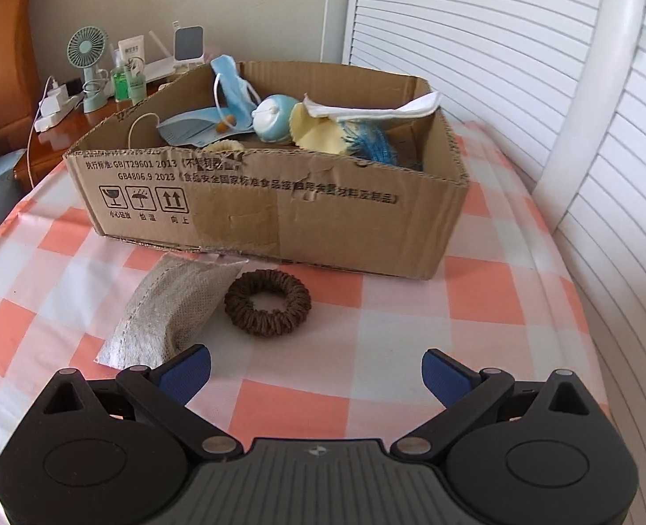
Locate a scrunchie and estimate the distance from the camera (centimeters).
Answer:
[267, 302], 18.4 centimeters

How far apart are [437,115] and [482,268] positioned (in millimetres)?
120

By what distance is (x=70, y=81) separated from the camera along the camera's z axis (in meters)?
0.561

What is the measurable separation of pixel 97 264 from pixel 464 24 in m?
0.562

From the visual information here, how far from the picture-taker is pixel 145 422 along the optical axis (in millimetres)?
69

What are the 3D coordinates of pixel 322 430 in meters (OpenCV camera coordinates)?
(0.000, 0.079, 0.141)

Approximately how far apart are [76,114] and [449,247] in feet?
2.667

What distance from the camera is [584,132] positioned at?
22.6 centimetres

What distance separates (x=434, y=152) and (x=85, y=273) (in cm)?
27.0

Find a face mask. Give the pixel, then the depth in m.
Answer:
(196, 127), 0.267 m

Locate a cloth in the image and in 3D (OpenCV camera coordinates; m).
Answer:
[318, 132], at (-0.004, -0.106, 0.255)

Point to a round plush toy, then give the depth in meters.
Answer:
(273, 118), 0.249 meters

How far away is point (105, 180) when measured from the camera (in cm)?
17.0

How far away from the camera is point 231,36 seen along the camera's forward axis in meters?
0.720

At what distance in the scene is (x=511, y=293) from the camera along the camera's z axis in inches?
7.91

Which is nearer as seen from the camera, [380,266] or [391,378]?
[391,378]

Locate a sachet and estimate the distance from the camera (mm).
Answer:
(170, 311), 146 mm

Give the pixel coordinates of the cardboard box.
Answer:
[284,209]

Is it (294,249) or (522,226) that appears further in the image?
(522,226)

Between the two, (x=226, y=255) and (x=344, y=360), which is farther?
(x=226, y=255)

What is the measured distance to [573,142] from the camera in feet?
0.798

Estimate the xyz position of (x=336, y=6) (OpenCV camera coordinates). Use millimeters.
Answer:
(38, -708, 710)

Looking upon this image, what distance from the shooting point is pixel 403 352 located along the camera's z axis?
0.171m
